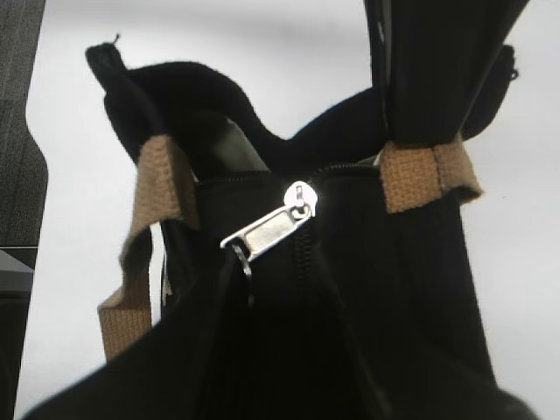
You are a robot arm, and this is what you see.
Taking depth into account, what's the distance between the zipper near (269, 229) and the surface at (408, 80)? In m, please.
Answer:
0.058m
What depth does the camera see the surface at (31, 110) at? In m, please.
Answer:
0.348m
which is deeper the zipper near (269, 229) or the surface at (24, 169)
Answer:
the surface at (24, 169)
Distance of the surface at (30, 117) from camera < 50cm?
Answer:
yes
